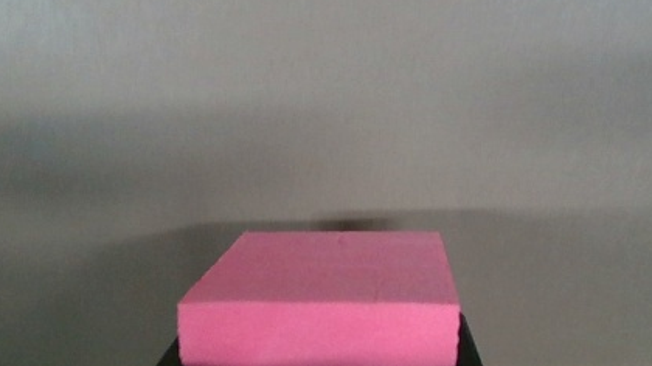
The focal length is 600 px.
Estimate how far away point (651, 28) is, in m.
0.208
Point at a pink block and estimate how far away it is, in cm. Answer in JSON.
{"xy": [320, 334], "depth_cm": 12.2}
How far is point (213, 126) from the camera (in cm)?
21.7
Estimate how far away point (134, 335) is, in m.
0.226
